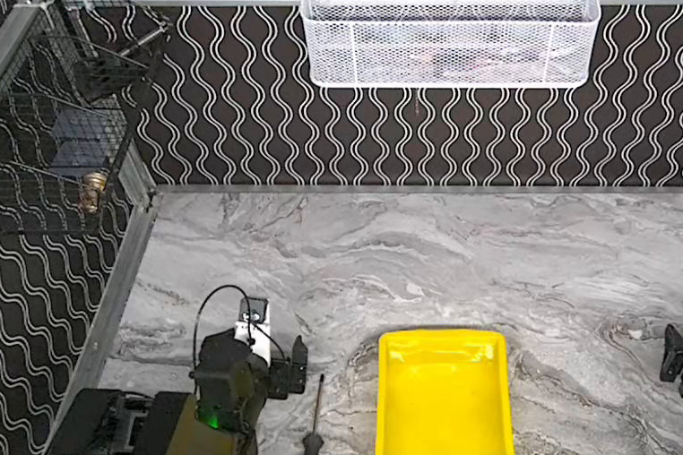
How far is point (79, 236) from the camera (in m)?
1.077
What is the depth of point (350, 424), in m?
0.945
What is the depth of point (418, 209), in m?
1.210
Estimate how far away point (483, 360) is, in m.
1.000
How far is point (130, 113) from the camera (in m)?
1.130
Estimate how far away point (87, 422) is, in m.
0.522
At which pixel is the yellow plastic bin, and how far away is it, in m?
(446, 431), 0.927 m
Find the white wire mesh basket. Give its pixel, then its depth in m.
(454, 35), 0.620 m
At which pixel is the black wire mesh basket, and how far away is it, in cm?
(55, 131), 92.5 cm
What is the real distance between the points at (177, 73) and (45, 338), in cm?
45.6
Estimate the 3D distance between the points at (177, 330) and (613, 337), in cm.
67.7
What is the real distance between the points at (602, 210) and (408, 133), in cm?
37.5
